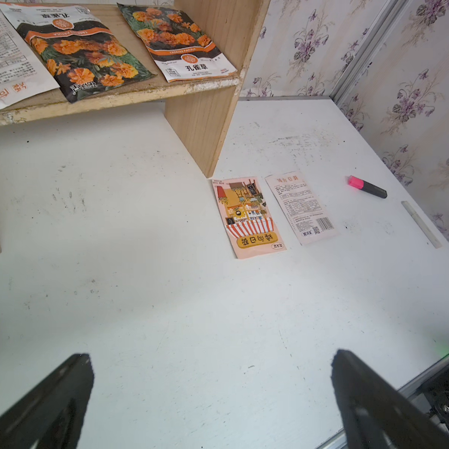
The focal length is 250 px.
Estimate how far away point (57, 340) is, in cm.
33.5
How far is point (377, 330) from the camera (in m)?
0.459
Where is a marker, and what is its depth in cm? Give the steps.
Pixel: (360, 184)
Opposite edges: (348, 179), (386, 195)
Apparent size = √((386 − 348)² + (195 − 179)²) = 41 px
Real size ≈ 10.6 cm
Distance = focal length × real size / apparent size = 250 × 10.6 / 41 = 64.6 cm
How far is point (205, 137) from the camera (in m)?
0.491
